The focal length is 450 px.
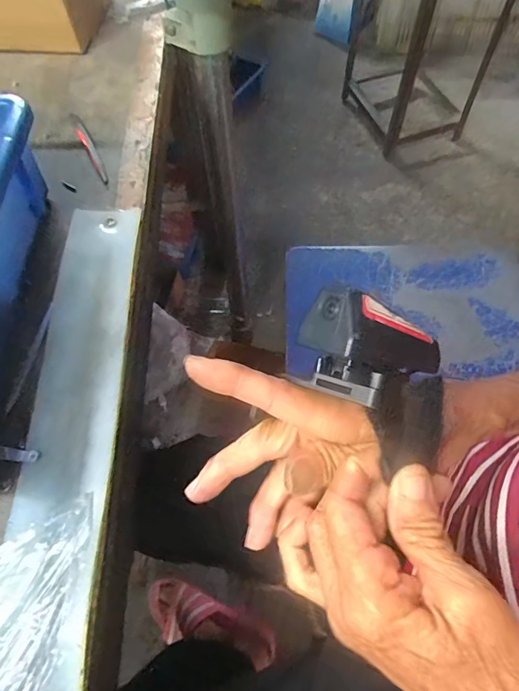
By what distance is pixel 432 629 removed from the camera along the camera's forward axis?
15.9 centimetres

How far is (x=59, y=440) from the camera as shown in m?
0.275

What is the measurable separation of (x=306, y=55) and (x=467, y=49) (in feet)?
1.807

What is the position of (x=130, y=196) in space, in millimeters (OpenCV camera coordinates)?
(-106, -124, 376)

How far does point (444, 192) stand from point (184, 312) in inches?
31.46

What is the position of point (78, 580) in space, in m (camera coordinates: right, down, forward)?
(-0.092, 0.119, 0.231)

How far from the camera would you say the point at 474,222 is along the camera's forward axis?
1.225m

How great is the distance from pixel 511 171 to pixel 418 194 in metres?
0.324

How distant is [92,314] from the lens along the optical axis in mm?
311

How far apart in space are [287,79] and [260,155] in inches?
12.97

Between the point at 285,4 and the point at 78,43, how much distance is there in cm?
153.3

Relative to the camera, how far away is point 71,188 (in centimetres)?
38.2

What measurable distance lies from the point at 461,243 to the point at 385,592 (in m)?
1.164

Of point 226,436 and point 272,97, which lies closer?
point 226,436

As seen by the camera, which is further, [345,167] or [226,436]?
[345,167]

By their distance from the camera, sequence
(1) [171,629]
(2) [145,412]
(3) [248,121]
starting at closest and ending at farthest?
(1) [171,629]
(2) [145,412]
(3) [248,121]

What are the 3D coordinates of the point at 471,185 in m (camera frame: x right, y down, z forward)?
(0.590, -0.446, 1.268)

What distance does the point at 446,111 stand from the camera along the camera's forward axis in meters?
1.308

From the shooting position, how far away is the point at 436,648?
6.22 inches

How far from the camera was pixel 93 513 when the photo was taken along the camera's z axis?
0.252 metres

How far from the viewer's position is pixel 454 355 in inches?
35.85

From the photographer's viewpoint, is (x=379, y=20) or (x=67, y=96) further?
(x=379, y=20)

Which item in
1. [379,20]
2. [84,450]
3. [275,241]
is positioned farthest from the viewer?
[379,20]
